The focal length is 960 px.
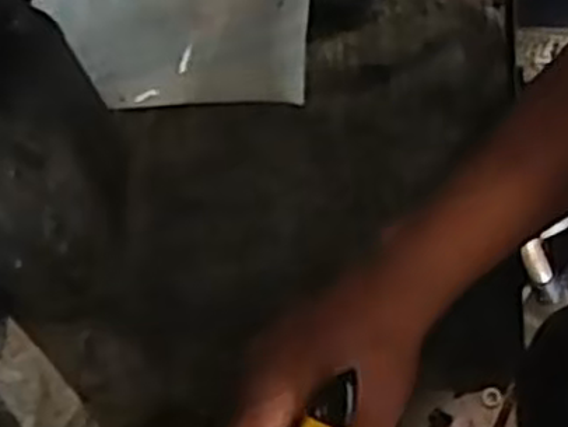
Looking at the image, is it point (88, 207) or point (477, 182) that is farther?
point (88, 207)

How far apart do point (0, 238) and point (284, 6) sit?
0.822 ft

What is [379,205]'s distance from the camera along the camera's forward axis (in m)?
0.642

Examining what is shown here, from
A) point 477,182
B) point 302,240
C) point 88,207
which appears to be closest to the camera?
point 477,182

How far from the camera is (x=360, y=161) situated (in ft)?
2.154

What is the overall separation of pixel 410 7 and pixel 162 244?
254mm

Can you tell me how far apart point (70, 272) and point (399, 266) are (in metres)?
0.205

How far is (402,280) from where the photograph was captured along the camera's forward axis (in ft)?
1.556

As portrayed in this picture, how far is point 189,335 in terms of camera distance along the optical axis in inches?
23.90

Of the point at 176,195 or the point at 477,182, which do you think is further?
the point at 176,195

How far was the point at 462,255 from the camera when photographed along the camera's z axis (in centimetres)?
47.1

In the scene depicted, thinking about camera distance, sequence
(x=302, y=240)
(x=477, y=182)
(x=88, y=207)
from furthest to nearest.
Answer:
(x=302, y=240), (x=88, y=207), (x=477, y=182)

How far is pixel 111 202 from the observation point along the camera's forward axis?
62.2 cm

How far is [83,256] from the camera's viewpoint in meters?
0.573

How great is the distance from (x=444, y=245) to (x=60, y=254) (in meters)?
0.223

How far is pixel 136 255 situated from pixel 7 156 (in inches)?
6.17

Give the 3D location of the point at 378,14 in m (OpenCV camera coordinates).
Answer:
(0.070, -0.147, 0.700)

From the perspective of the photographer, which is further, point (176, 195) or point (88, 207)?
point (176, 195)

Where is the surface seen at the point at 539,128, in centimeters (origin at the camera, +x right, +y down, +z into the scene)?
(12.6, -4.2, 46.1)

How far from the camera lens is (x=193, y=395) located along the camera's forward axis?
60.0cm

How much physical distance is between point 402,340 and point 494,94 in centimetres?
25.9

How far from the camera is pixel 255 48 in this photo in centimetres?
67.2

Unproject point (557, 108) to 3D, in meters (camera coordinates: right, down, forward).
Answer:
(0.135, -0.052, 0.458)
